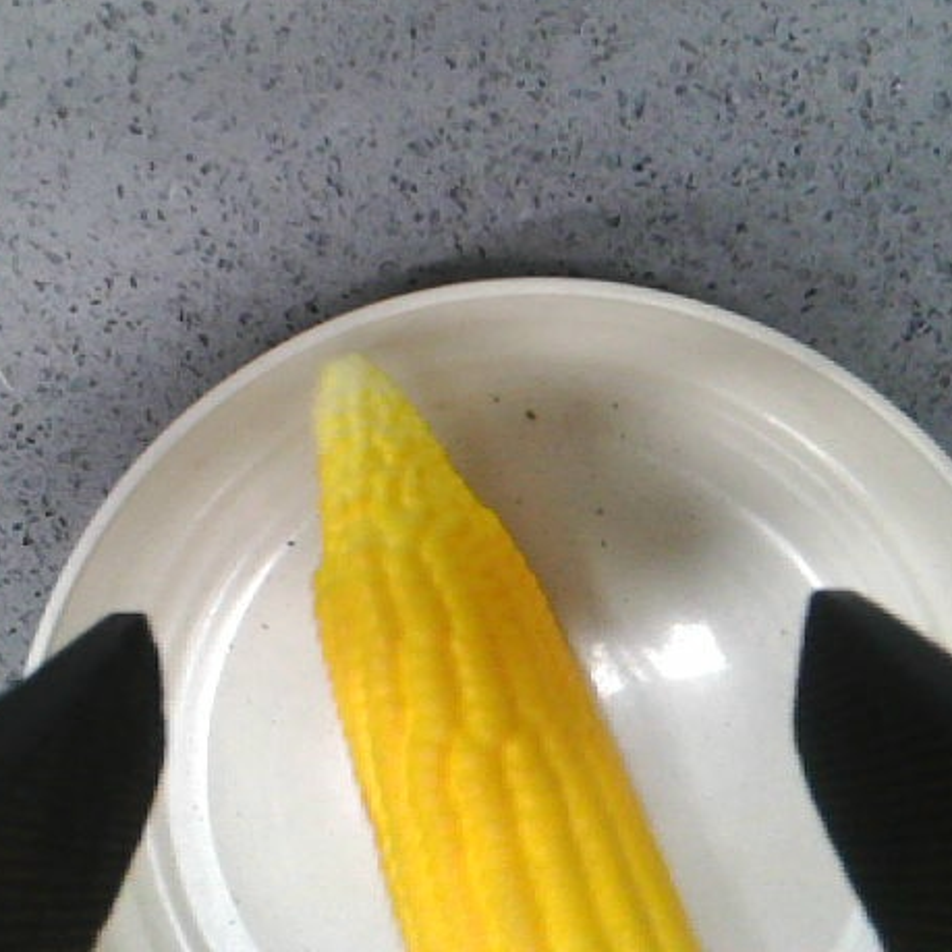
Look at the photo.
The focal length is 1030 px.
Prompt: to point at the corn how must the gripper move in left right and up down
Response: right: 0.4 cm, down: 3.3 cm

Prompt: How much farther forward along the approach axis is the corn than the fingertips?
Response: 1.6 cm

